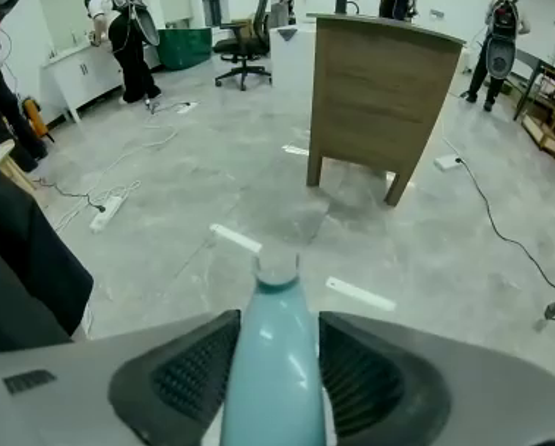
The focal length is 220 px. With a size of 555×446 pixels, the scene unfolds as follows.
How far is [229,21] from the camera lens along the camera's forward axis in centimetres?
338.1

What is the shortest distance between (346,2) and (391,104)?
52.4 centimetres

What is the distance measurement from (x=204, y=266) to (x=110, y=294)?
1.370ft

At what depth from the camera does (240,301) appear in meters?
0.766

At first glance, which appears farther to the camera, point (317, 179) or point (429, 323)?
point (317, 179)

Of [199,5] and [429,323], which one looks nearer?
[429,323]

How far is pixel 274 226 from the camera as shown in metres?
0.956

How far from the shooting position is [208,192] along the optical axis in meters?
1.098

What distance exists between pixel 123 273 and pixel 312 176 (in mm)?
957

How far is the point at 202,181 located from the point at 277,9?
2.990 m

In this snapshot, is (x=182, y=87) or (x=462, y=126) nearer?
(x=462, y=126)

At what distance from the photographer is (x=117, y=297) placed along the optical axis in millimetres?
767

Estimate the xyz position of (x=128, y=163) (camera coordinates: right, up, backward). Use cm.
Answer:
(-100.4, 38.0, -129.0)

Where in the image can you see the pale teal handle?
(271,407)

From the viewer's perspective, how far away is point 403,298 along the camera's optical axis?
73.7 cm

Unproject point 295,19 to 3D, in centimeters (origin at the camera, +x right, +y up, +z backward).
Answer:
(27.0, 323.4, -270.5)

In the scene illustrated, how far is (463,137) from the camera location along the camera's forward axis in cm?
140.1

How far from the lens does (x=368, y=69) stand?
58.5 cm
